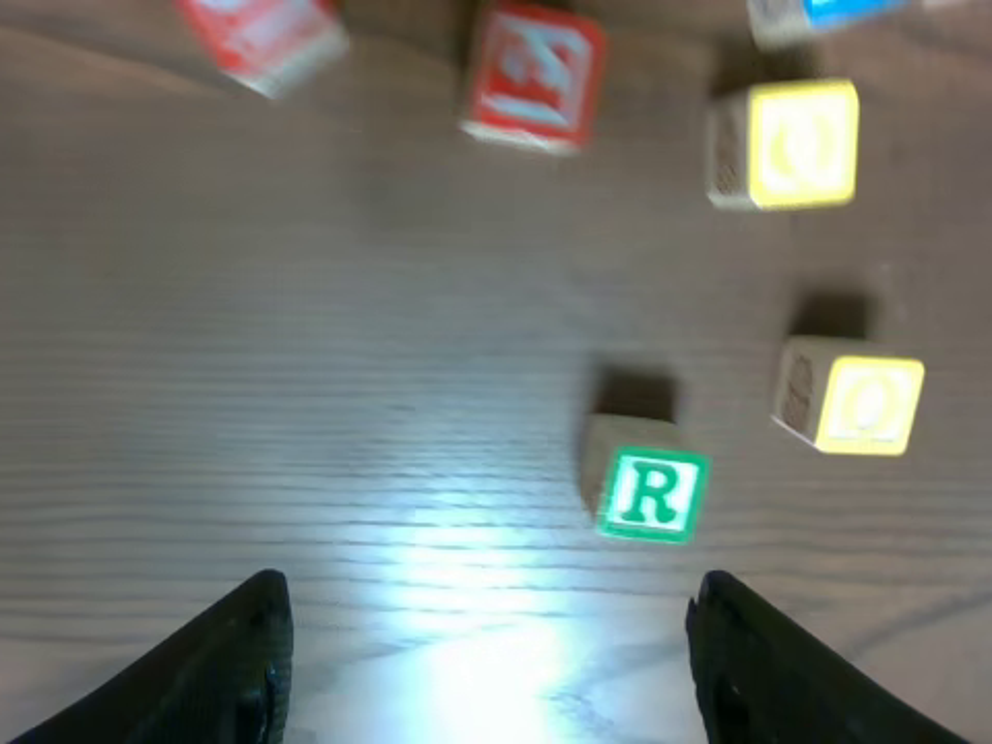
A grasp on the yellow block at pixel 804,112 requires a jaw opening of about 3.0 cm.
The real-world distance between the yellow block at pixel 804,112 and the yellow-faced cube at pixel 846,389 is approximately 8.1 cm.
